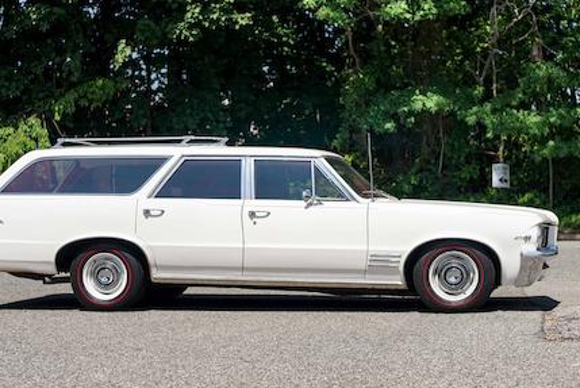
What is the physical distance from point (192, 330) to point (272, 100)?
1800cm

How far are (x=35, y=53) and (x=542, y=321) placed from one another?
17.2m

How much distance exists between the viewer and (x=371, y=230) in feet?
33.6

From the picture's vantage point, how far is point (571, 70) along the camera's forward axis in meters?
23.1

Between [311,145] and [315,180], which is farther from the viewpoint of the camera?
[311,145]

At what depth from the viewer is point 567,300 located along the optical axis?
36.6 feet

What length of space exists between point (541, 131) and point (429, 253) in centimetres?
1323

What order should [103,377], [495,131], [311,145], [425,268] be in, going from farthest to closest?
1. [311,145]
2. [495,131]
3. [425,268]
4. [103,377]

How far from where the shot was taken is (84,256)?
35.0ft

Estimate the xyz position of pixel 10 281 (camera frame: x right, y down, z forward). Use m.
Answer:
(-3.64, 1.14, 13.91)

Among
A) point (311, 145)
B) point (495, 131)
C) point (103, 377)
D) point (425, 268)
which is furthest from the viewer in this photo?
point (311, 145)

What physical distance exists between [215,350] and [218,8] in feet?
51.3

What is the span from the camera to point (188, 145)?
36.6ft

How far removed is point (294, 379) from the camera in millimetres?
6932

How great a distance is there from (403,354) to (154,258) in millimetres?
3491

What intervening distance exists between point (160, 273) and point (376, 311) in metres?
2.19

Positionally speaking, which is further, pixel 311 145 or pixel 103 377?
pixel 311 145

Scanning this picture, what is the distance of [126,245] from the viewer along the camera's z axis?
35.0 ft

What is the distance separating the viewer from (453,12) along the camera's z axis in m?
22.7

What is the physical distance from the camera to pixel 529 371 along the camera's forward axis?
711cm

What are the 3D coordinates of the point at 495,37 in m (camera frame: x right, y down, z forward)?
(4.58, -3.50, 23.61)

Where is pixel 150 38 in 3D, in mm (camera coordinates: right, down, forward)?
(-3057, -3413, 23326)
